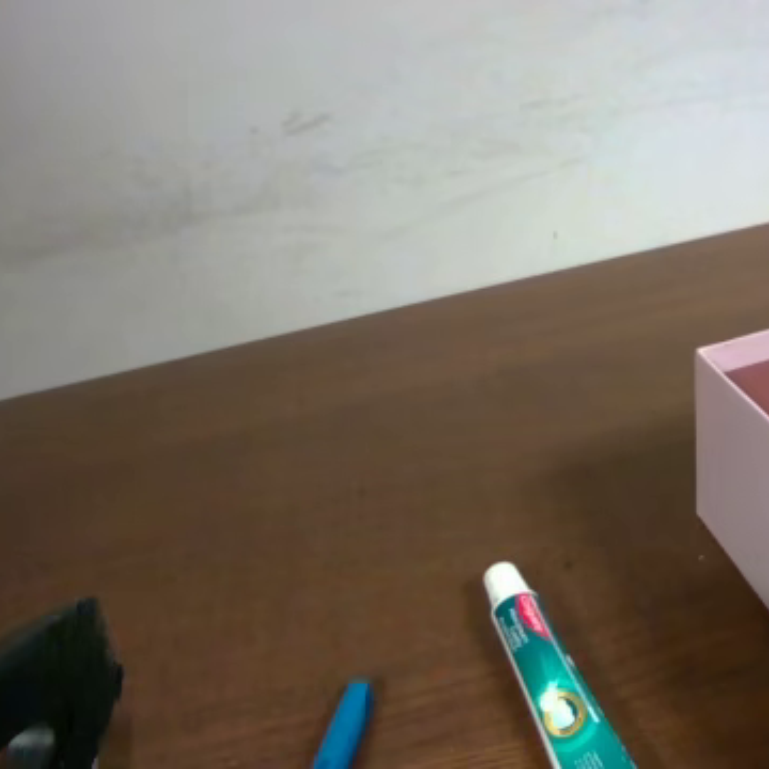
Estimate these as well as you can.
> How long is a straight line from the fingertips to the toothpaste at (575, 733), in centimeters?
Approximately 16.9 cm.
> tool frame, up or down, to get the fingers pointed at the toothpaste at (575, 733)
Down.
